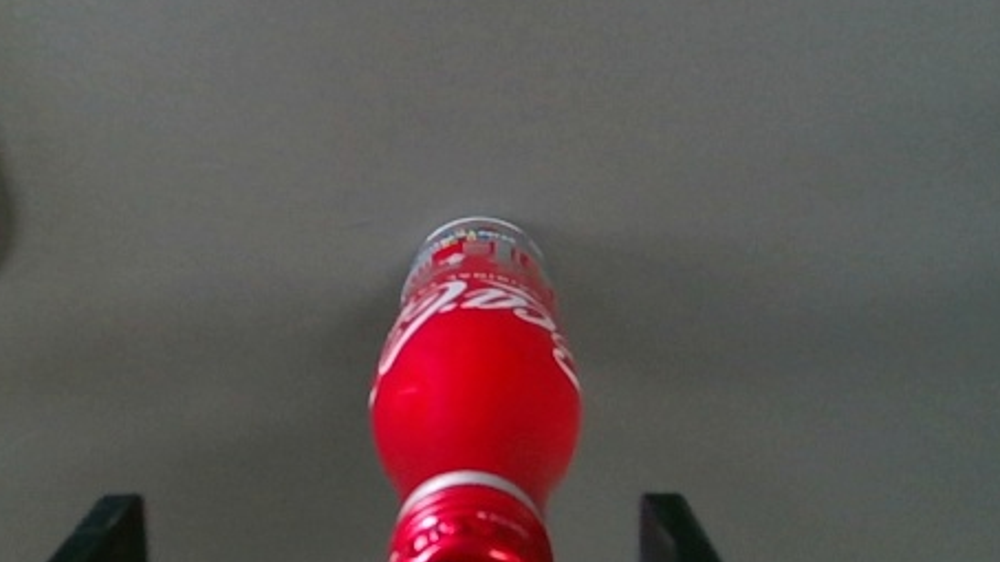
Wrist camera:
Q: How far are the tips of the gripper jaws from the bottle?
A: About 0.033 metres.
